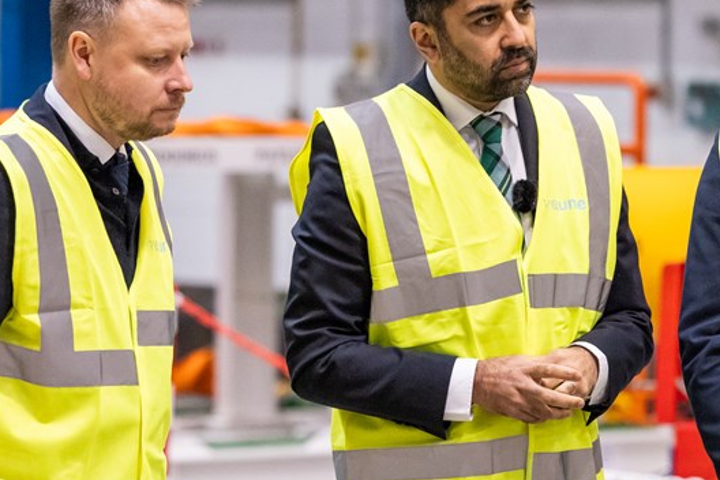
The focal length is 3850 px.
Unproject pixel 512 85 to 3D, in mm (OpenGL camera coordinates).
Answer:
(261, 266, -6610)

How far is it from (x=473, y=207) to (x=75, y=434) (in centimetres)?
81

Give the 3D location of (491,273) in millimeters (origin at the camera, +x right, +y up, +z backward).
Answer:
(225, -57, -6576)

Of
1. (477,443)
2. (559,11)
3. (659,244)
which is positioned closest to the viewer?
(477,443)

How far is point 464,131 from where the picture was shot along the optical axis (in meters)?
6.76

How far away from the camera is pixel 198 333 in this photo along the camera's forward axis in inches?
1015

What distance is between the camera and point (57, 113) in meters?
6.51

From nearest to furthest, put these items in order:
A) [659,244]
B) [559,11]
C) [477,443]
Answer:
[477,443], [659,244], [559,11]

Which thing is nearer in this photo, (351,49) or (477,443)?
(477,443)

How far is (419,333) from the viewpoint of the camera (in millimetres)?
6561

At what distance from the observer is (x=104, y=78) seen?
253 inches

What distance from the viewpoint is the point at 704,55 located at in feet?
86.4

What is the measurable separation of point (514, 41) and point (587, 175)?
1.22 feet

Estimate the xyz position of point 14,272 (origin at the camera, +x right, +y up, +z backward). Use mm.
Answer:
(-556, -52, -6235)

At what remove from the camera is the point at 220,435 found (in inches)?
766

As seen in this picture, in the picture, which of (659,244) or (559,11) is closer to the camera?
(659,244)

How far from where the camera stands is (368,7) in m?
28.8

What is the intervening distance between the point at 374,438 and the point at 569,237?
1.64ft

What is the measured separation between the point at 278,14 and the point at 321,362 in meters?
23.2

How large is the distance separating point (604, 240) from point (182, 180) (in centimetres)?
2318

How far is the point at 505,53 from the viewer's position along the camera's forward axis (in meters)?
6.57

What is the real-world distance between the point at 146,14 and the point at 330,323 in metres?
0.61

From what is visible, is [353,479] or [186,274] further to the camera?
[186,274]
